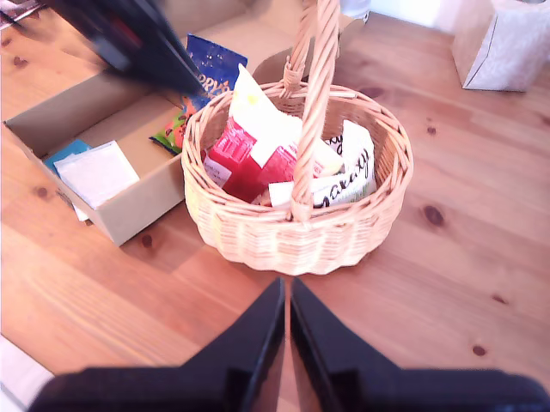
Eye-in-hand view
(1) Can you estimate how far point 51,226 is from the cream-yellow bag at 259,138?
Solution: ~27.6 centimeters.
(2) distance from camera to the cream-yellow bag at 259,138?
Solution: ~35.1 centimeters.
(3) From this vantage point, how far off is the white-green bag at 344,176?
Solution: ~33.0 centimeters.
(4) In this picture, how far from the camera is point 240,288?
Solution: ~40.6 centimeters.
(5) Please estimate how far point 240,288 lies from point 467,31.
Solution: ~51.9 centimeters.
(6) In this picture, how far from the camera is point 467,31?
Solution: ~59.7 centimeters.
(7) need distance point 152,165 to the white-green bag at 344,176
Solution: ~27.7 centimeters.
